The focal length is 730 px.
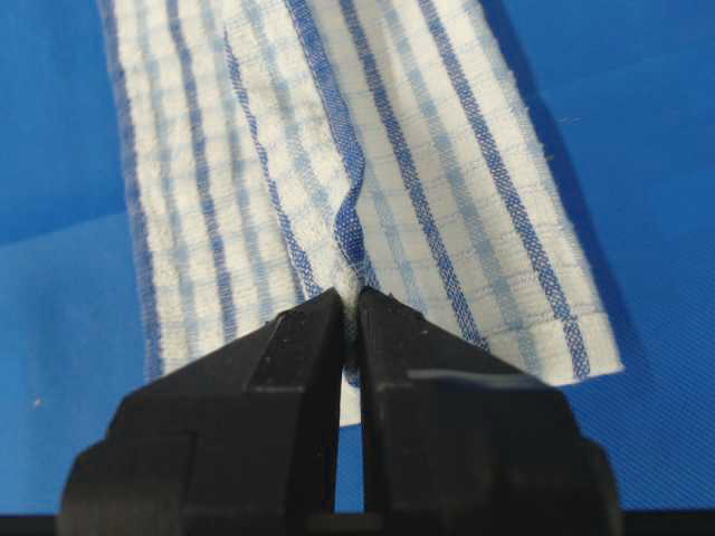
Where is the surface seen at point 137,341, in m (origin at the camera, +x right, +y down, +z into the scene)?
(-0.074, 0.022, 0.251)

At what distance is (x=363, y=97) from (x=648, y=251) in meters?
0.107

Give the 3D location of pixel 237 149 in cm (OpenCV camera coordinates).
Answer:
(-4.1, -4.6, 26.0)

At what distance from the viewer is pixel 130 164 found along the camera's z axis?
269 mm

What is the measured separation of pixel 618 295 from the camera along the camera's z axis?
0.723ft

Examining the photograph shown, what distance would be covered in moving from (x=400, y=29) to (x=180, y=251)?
111 millimetres

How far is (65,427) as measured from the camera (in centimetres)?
24.9

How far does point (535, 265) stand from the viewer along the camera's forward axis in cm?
22.3

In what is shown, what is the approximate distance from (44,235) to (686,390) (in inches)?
8.88

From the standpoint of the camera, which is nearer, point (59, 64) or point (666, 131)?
point (666, 131)

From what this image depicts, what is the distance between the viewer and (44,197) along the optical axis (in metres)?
0.276

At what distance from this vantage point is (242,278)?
0.810ft

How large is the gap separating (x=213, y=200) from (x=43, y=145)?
0.079 meters

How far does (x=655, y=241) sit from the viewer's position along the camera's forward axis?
0.222 m

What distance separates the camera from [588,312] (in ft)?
0.711

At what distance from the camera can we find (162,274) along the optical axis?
25.3cm

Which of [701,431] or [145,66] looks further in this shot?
[145,66]

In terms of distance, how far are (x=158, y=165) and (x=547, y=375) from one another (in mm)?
156

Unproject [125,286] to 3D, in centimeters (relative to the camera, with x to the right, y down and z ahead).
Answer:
(-8.1, 0.3, 25.7)

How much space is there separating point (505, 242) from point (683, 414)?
0.072m

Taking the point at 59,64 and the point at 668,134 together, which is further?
the point at 59,64
